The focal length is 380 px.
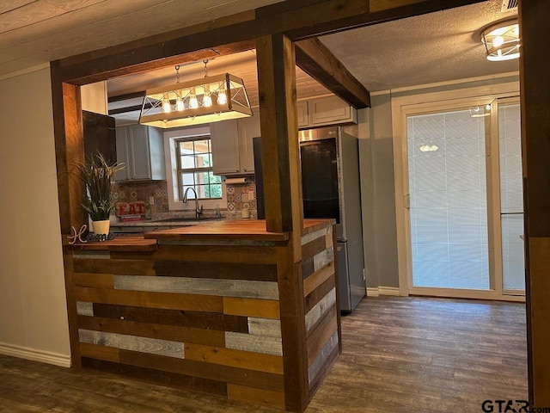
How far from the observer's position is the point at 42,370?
107 inches

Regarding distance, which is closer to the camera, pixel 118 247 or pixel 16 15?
pixel 16 15

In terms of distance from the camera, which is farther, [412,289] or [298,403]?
[412,289]

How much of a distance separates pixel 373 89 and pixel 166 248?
279 cm

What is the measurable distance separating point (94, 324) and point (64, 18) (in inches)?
74.8

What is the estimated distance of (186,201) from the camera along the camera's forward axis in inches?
204

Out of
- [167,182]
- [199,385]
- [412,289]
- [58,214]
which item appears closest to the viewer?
[199,385]

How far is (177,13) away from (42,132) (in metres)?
1.46

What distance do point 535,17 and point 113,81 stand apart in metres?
2.94

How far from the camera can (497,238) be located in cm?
376

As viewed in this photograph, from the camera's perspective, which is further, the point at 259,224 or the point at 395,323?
the point at 395,323

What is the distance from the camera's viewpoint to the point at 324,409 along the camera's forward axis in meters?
2.07

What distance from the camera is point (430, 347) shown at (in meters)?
2.80

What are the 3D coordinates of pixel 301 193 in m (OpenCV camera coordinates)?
(0.15, -0.07, 2.14)

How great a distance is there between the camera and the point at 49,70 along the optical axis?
2.65 metres

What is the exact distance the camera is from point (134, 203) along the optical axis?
5.47 meters

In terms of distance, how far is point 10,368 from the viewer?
2770 millimetres

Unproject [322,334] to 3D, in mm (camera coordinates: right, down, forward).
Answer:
(304, 813, 2418)

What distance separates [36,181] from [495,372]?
11.1ft

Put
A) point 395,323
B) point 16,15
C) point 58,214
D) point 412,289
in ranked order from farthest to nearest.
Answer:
1. point 412,289
2. point 395,323
3. point 58,214
4. point 16,15

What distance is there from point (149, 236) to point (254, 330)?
875 millimetres

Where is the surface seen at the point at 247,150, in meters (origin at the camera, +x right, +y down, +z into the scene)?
(-0.33, -0.66, 4.46)

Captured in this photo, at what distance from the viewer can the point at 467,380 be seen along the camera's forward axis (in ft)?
7.57
